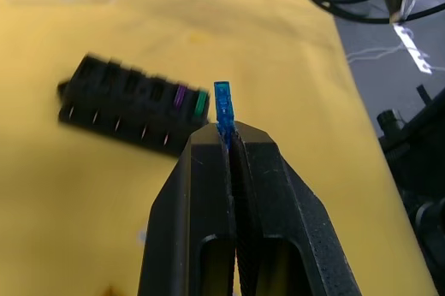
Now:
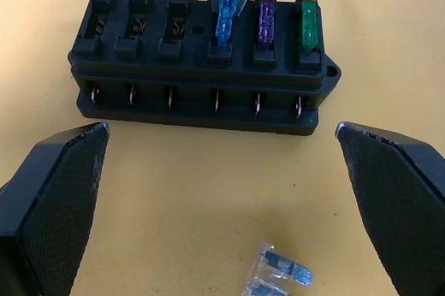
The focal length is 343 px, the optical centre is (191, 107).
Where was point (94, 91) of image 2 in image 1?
[72, 109]
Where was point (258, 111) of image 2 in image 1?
[165, 143]
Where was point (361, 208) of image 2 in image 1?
on the gripper
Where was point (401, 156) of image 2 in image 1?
on the gripper
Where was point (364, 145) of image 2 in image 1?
on the gripper
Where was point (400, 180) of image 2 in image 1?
on the gripper
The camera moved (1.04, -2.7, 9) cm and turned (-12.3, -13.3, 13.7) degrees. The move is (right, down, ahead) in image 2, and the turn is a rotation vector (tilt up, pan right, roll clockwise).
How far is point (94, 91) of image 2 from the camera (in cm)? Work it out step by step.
In image 1: (72, 109)
Lens distortion: small
Corrected for the turn = (72, 109) rotated by (12.3, 13.3, -13.7) degrees = (150, 55)
Shift in x = 150 − 94 = 56 px
Pixels from centre = 150 − 191 = -41 px
Depth = (focal length × move right − pixels from centre × move ahead) / shift = (343 × 1.04 − (-41) × 9) / 56 = (356.72 − (-369)) / 56 = 725.72 / 56 = 13.0 cm
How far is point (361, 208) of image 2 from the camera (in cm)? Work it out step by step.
In image 1: it moves with the camera, so can't triangulate
Estimated depth ≈ 9.1 cm
